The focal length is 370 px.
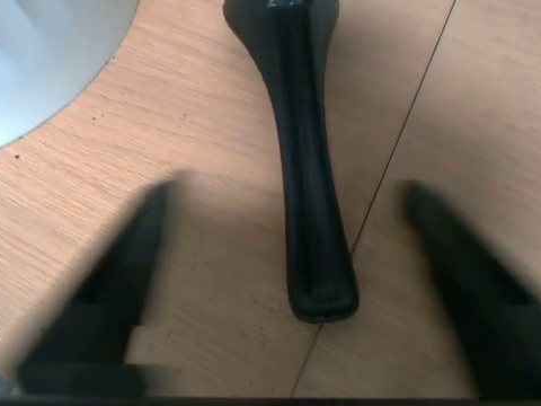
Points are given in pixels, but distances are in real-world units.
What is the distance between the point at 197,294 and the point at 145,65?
107mm

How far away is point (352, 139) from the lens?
15.9 centimetres

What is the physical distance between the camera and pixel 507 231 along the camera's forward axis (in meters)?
0.146

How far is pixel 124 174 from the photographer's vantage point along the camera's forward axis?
15.7cm

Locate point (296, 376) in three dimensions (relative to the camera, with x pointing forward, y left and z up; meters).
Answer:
(0.135, -0.010, -0.064)

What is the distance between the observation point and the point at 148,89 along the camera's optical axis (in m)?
0.166

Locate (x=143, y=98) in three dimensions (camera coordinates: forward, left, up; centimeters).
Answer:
(16.5, 5.8, 4.7)

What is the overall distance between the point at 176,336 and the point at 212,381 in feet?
0.070

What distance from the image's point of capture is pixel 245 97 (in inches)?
6.47

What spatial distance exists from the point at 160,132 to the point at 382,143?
0.317 ft

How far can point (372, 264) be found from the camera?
5.69 inches

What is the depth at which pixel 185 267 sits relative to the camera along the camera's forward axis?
0.480ft

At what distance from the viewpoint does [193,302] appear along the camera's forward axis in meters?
0.143

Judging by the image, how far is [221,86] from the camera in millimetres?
166

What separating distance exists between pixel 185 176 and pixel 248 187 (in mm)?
28

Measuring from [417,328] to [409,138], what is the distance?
0.254 feet

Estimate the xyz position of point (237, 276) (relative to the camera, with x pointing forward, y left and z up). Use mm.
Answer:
(145, 13, -29)

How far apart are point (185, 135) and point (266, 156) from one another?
3.7cm
